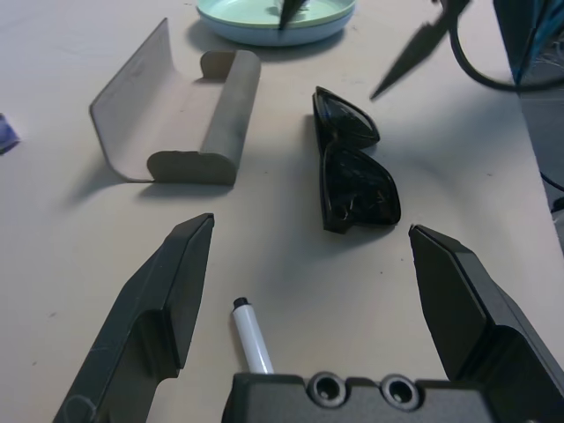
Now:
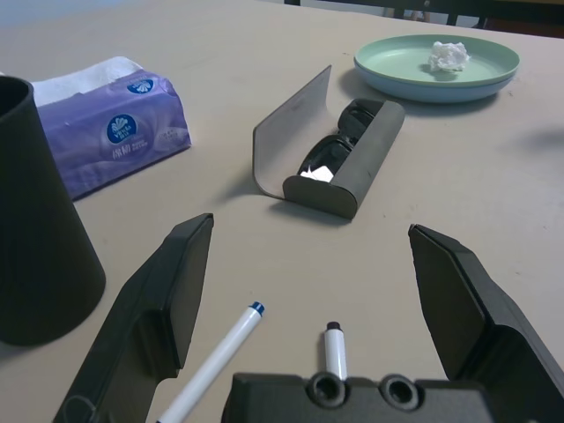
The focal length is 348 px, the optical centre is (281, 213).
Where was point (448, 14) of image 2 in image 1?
out of view
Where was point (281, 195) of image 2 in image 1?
[148, 177]
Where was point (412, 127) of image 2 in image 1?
[272, 75]
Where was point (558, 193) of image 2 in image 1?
[410, 116]
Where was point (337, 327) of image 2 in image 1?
[245, 302]
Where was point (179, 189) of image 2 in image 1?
[15, 198]
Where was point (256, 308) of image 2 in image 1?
hidden
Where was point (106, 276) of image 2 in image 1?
out of view
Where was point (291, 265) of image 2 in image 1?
hidden
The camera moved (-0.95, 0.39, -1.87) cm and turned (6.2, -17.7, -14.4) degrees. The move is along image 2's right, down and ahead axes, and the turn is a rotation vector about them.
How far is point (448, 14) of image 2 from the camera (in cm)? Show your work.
In image 1: out of view, so can't triangulate
Depth ≈ 100.4 cm
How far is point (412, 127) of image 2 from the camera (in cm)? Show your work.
In image 1: (272, 75)
Lens distortion: small
Without the rotation = (272, 75) rotated by (-6.2, 17.7, 14.4) degrees = (411, 126)
Disparity in x = 411 - 412 = -1 px, too small to triangulate
Depth ≈ 36.2 cm
